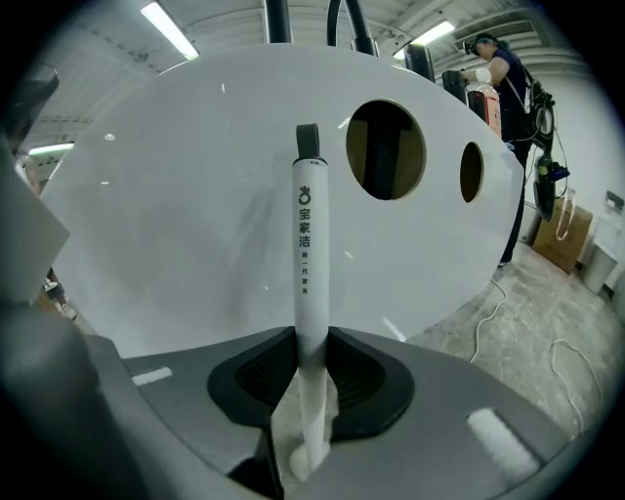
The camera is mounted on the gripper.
Question: I'd like the distance from the camera to the spot at (437, 229). I need it in centimeters. Roughly is fine. Spell it out.
Answer: nineteen centimetres

Question: Can you estimate how far the spot at (430, 328) is from the spot at (415, 234)? I need it in centimeters. Roughly is fine. Spell it out.
Answer: thirty-seven centimetres

Question: Does the camera see the spot at (401, 226) at a greater distance than the spot at (389, 279)? Answer yes or no.
Answer: no

Question: For the spot at (430, 328) and the spot at (308, 232), whose distance to the camera is larger?
Answer: the spot at (430, 328)

Question: What is the distance between the camera and the spot at (415, 234)? I need it in centimeters. Roughly is fine. Spell it out.
Answer: eighteen centimetres

